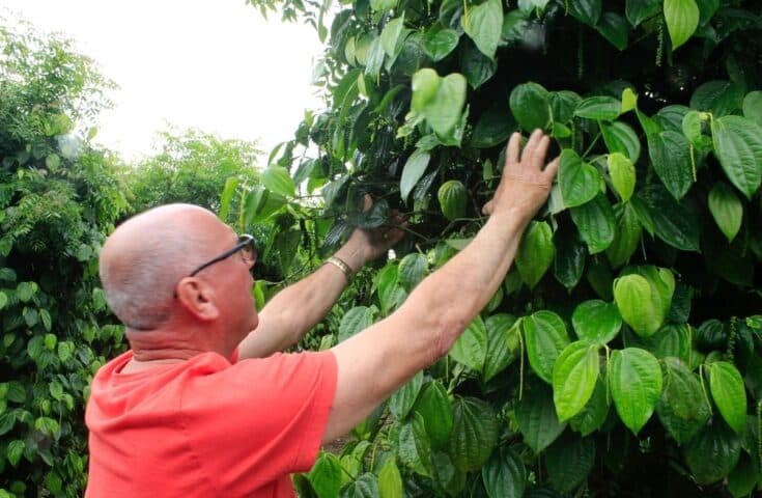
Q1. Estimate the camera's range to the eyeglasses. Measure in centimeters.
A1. 160cm

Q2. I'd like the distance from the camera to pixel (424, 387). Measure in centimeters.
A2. 166cm

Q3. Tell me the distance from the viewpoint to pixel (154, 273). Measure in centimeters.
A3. 152cm

